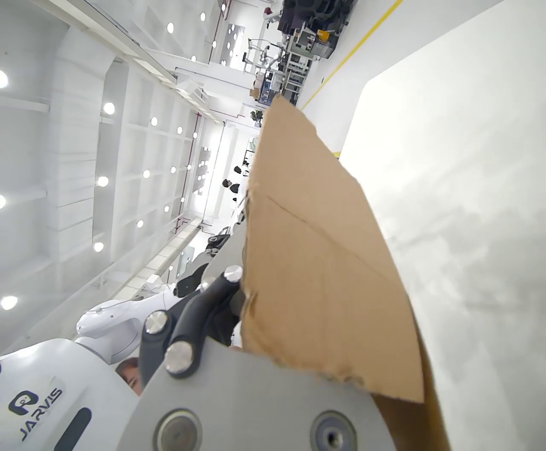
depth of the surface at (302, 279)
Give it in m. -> 0.07
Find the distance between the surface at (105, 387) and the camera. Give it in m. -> 0.31
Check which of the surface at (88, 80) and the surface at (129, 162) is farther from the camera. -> surface at (129, 162)
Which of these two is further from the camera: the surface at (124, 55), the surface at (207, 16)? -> surface at (207, 16)
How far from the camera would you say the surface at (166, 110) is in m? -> 5.90
